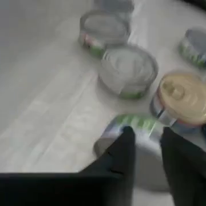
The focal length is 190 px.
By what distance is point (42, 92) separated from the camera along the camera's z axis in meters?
0.26

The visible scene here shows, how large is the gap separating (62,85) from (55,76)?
0.062ft

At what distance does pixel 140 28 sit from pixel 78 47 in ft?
0.53

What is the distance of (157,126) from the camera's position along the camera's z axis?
0.500 feet

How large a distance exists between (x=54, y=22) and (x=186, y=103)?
27.4 cm

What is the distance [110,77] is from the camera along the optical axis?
253mm

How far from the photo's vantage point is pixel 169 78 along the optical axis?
25.4cm

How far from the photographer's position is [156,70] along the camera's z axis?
275 millimetres

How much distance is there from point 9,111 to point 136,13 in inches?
13.86

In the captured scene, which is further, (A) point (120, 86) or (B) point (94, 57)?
(B) point (94, 57)

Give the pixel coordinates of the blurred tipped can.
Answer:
(135, 125)

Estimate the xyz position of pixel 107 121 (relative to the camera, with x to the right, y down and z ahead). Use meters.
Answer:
(0.007, 0.024, 0.249)

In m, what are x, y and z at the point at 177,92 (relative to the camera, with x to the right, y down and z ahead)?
(0.101, -0.014, 0.242)

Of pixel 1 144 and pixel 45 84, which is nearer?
pixel 1 144

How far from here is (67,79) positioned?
0.28m

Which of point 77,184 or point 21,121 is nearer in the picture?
point 77,184

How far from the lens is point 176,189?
2.97 inches

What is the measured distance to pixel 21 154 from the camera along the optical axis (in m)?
0.21
